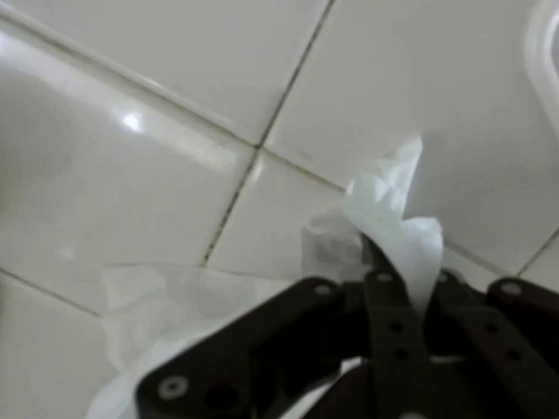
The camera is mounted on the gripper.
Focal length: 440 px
Judging from the image, how far is the point at (509, 188) from the bunched white paper towel at (395, 232)? Give it in mm.
=> 47 mm.
Is the counter at (99, 219) at less than 300 mm from the camera? (Y/N)
=> Y.
Figure out whether the point at (459, 125) or the point at (201, 384) is nearer the camera.
=> The point at (201, 384).
Please estimate how far the point at (97, 359) lies from the counter at (99, 219). Give it in mm.
=> 81 mm.
Does the point at (300, 125) or the point at (97, 359) sit farther from the camera?
=> The point at (97, 359).
Looking at this photo, what's the depth of the bunched white paper towel at (395, 232)? Give it in mm.
=> 144 mm.
How far is the point at (558, 184) away from the point at (538, 22)? Give it in mm.
=> 55 mm.
